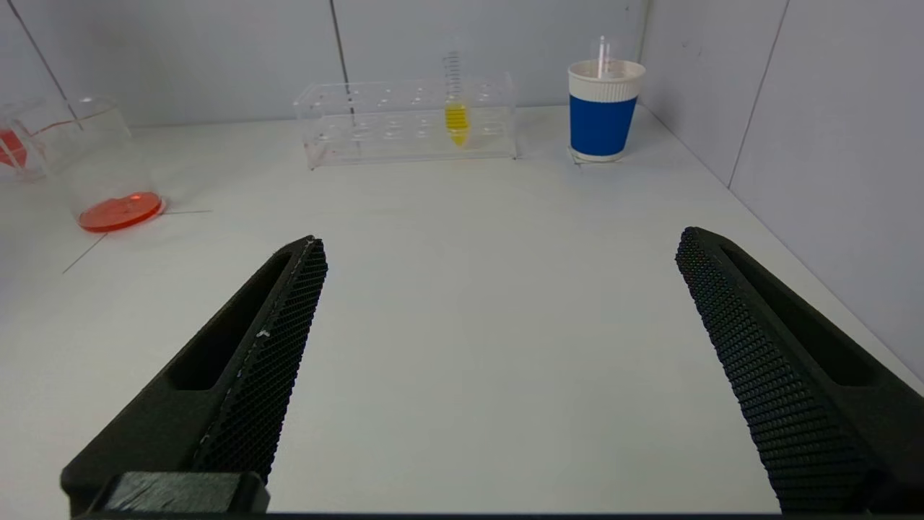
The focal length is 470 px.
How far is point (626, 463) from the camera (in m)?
0.234
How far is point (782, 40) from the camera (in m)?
0.370
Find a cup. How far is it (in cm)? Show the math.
Pixel: (604, 96)
Edge pixels: (606, 61), (606, 161)
Span in the image = 161 - 61 = 100 px
True span ~ 10.6 cm
Distance from the camera = focal length * true span / span in the image = 470 * 10.6 / 100 = 49.8 cm
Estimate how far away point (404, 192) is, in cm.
47.5
